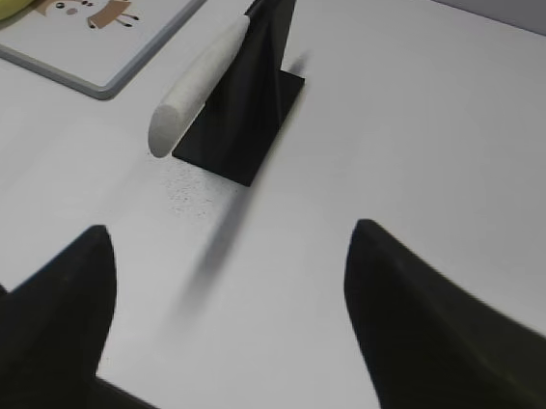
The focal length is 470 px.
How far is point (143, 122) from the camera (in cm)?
45.6
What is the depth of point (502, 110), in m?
0.51
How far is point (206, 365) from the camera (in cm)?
32.6
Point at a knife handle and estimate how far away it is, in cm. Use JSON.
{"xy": [174, 116], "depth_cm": 26.7}
